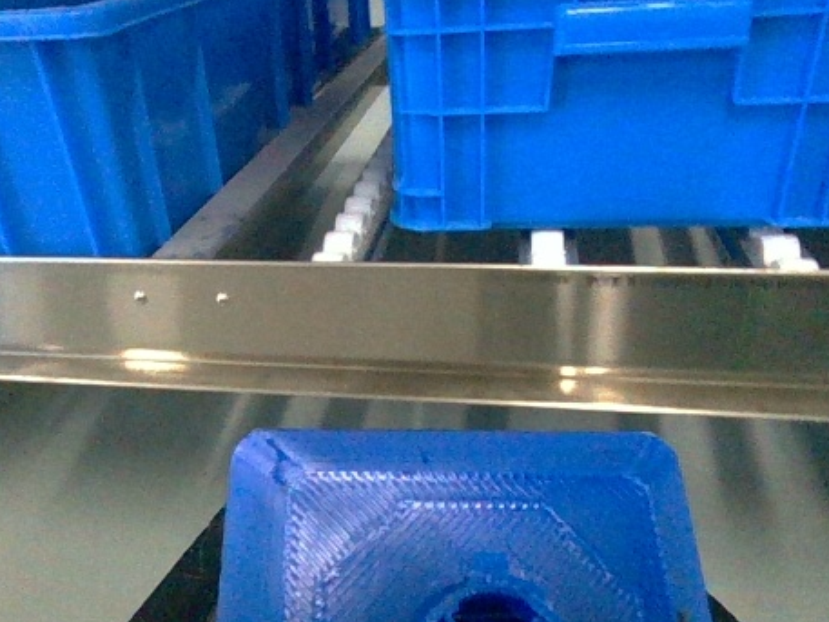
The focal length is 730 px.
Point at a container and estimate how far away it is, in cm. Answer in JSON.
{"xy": [439, 593], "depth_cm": 6.4}
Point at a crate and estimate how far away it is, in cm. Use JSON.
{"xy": [57, 113], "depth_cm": 43.9}
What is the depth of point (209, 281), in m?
0.482
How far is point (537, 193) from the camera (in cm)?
50.1
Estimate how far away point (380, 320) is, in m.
0.471
